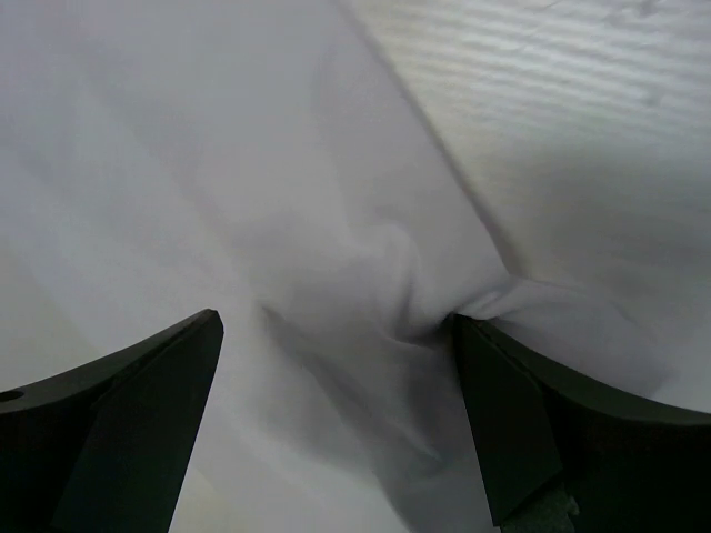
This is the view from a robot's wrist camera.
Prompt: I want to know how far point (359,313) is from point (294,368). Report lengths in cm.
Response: 4.3 cm

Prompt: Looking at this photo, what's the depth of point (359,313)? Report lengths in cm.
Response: 16.0 cm

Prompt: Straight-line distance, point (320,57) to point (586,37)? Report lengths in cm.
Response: 8.0 cm

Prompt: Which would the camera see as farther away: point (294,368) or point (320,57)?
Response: Point (294,368)

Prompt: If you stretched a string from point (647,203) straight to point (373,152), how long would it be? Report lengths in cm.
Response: 8.2 cm

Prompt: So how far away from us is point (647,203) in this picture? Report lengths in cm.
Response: 11.8 cm

